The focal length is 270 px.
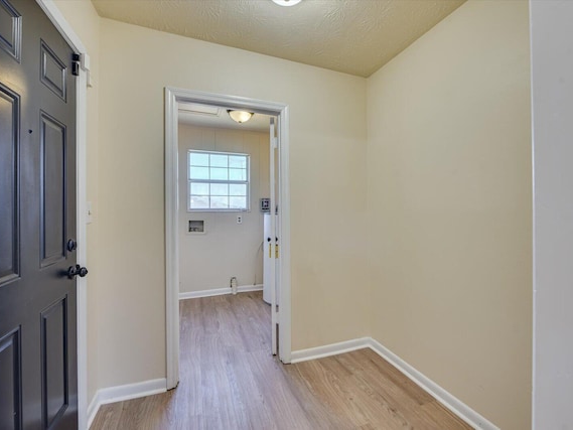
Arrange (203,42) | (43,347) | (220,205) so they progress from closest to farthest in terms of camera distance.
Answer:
1. (43,347)
2. (203,42)
3. (220,205)

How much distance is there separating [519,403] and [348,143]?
2.05m

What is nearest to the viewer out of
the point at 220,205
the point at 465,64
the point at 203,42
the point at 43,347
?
the point at 43,347

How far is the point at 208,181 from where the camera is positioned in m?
4.11

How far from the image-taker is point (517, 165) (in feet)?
4.45

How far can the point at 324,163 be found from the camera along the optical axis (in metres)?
2.36

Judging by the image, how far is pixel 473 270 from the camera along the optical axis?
1586 millimetres

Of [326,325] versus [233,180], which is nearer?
[326,325]

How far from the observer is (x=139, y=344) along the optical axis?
6.10 ft

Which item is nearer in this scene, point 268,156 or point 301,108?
point 301,108

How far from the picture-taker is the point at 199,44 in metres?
2.01

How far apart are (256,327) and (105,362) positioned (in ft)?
4.72

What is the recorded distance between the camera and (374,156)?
2428 millimetres

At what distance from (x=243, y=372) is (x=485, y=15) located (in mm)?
2835

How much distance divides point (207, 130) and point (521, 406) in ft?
13.9

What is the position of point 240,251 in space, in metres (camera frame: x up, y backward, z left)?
(-0.56, -4.19, 0.72)

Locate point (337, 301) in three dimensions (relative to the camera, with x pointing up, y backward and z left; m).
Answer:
(-0.78, -2.41, -0.46)

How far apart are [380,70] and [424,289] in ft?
6.12

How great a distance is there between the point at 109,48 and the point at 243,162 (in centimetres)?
256

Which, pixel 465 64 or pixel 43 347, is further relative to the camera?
pixel 465 64

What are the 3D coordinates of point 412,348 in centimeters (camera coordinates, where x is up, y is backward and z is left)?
(-102, -202, -96)

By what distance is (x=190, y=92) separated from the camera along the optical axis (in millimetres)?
1967

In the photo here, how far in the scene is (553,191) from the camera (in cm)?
44
